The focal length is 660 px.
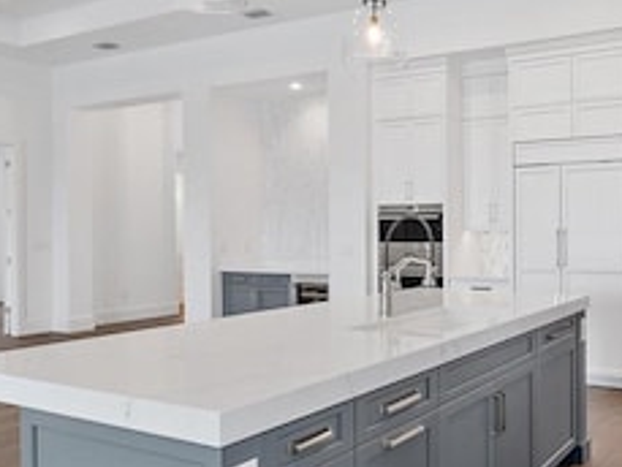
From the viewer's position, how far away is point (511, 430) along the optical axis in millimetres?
2544

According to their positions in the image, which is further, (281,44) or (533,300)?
(281,44)

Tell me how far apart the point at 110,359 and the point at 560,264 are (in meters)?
3.80

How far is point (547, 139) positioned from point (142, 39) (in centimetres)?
488

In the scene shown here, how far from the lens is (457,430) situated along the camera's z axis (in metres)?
2.18

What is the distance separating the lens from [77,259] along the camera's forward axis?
9.40 m

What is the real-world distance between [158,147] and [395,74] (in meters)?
5.36

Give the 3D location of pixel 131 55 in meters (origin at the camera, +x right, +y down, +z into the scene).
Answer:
(-1.84, -2.06, 8.66)

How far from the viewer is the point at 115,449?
5.41ft

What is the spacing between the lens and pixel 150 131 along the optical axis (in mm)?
10505

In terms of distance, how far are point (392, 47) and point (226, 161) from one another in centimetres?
466

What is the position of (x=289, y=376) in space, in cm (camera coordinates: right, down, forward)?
(-2, 35, 167)

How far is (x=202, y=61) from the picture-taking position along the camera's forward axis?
309 inches

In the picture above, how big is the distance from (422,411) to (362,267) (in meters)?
4.33

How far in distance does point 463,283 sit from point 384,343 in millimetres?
3574

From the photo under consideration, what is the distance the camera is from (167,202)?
1062 centimetres

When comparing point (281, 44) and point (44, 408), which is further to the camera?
point (281, 44)

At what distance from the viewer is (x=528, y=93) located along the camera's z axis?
509cm

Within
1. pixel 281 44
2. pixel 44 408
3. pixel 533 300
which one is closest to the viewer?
pixel 44 408

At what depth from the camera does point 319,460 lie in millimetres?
1632

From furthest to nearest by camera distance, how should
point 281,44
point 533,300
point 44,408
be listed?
point 281,44 → point 533,300 → point 44,408

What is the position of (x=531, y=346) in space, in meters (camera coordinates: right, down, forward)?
(0.96, 0.49, 2.70)
